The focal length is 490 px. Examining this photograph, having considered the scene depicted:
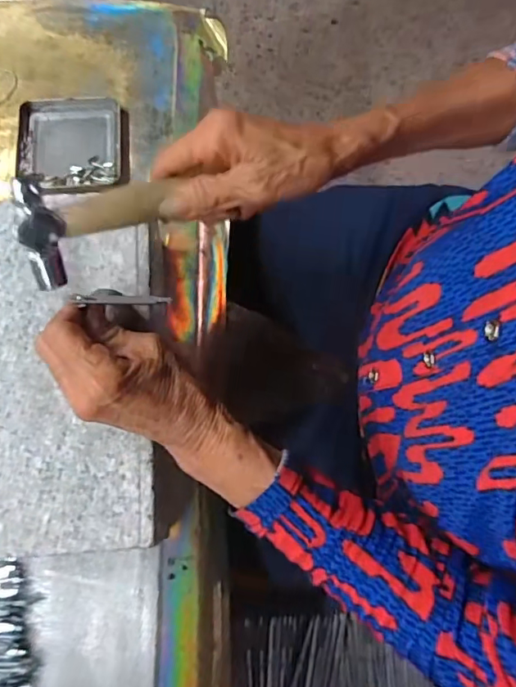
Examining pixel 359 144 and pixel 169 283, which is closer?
pixel 359 144

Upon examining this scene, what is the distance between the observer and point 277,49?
1159 millimetres

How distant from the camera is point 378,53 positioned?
45.10 inches

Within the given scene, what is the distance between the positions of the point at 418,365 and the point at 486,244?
9.2cm

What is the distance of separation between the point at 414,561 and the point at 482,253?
0.580 ft

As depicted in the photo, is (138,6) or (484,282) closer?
(484,282)

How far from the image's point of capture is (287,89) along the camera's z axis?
3.683 feet

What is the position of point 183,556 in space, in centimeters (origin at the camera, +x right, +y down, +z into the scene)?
(-5.8, 16.0, 38.9)

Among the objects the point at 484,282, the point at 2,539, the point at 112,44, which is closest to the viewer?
the point at 484,282

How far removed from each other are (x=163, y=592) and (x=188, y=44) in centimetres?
51.8

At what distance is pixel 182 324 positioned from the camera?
16.67 inches

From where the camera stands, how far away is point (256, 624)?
22.44 inches

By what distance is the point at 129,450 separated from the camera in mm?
321

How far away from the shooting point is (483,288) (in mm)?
272

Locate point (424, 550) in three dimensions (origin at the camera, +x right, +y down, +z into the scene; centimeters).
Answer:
(9.4, 11.5, 29.3)

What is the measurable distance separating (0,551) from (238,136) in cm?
28.2

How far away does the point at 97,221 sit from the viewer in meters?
0.273

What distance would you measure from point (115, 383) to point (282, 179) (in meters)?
0.144

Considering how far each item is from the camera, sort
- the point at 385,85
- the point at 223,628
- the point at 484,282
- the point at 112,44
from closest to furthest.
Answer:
the point at 484,282 < the point at 223,628 < the point at 112,44 < the point at 385,85

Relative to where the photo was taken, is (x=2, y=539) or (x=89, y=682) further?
(x=89, y=682)

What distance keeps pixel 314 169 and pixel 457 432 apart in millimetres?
165

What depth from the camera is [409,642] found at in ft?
0.931

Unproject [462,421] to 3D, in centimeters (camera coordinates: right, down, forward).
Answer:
(10.8, 4.0, 26.8)
